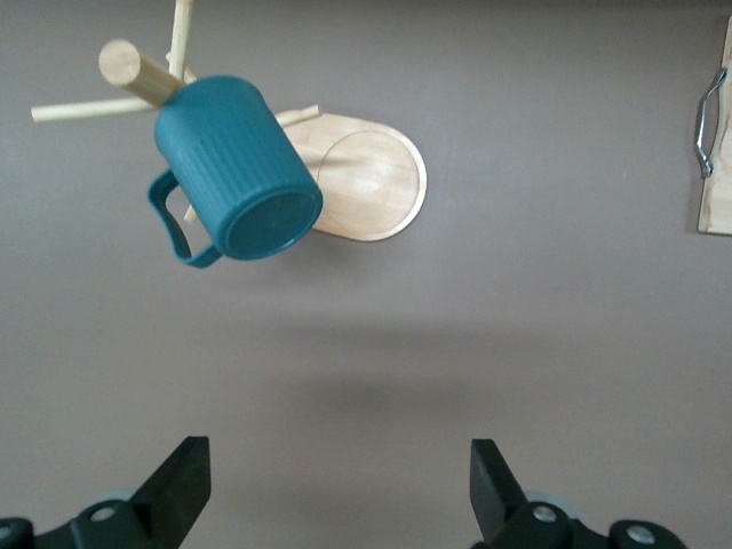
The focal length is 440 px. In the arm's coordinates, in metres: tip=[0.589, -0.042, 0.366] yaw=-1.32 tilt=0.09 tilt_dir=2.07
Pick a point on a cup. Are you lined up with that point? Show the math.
Cup: at (255, 197)
Going straight down, the gripper lands at: (387, 297)
Offset right in the picture ≈ -0.062 m
Offset up in the picture ≈ 0.100 m
Picture right, in the arm's axes = (cos(yaw), sin(yaw)) = (cos(-1.32), sin(-1.32)) = (0.248, -0.969)
Picture up, in the arm's axes = (-sin(yaw), cos(yaw)) = (0.969, 0.248)
Move = offset right * picture right + offset up * picture up = -0.062 * (0.248, -0.969) + 0.100 * (0.969, 0.248) = (0.082, 0.085) m
Goal = tip + move = (0.589, -0.042) + (0.082, 0.085) = (0.671, 0.043) m
Length of the move = sqrt(0.082^2 + 0.085^2) = 0.118 m
Lined up (within 0.02 m)? 0.118 >= 0.02, so no
